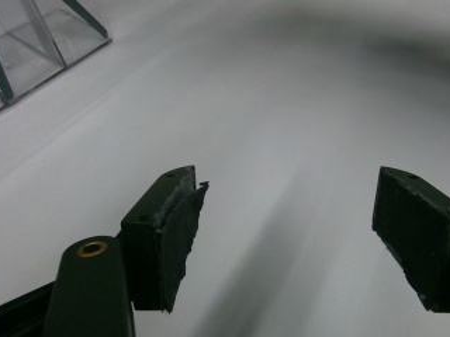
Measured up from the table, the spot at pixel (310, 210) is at zero millimetres.
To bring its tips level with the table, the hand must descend fifty-five millimetres.
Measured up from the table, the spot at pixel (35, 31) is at thirty-three millimetres.
